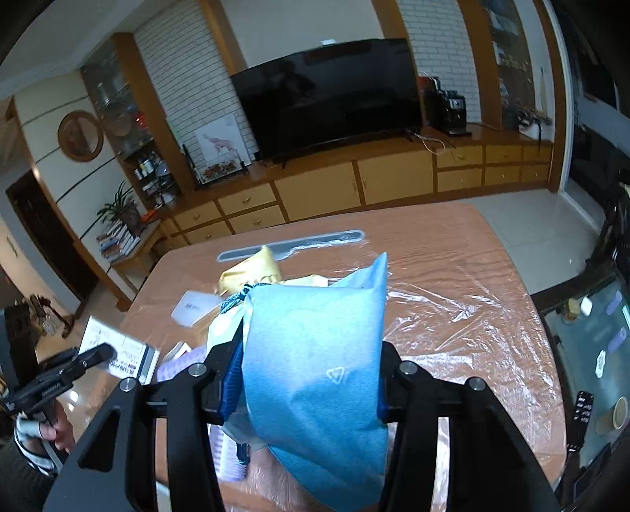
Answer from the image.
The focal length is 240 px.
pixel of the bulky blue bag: (315, 377)
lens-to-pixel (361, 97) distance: 1341mm.
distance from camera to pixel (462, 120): 1277mm.
